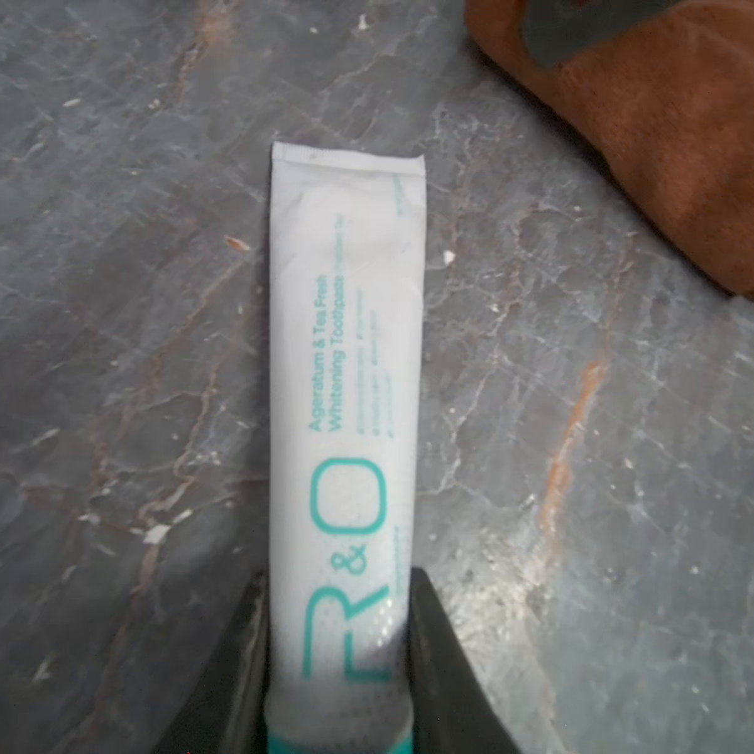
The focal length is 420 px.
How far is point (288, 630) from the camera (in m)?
0.085
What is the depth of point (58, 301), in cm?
11.1
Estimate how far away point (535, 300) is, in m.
0.132
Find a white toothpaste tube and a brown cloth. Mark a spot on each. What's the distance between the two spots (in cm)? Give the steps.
White toothpaste tube: pixel (349, 200), depth ≈ 12.9 cm
Brown cloth: pixel (743, 108), depth ≈ 12.5 cm
Gap across the image ≈ 12.0 cm
Depth gap = 12.9 − 12.5 = 0.4 cm
Straight-line distance = √(gap across the image² + depth gap²) = √(12.0² + 0.4²) = 12.0 cm
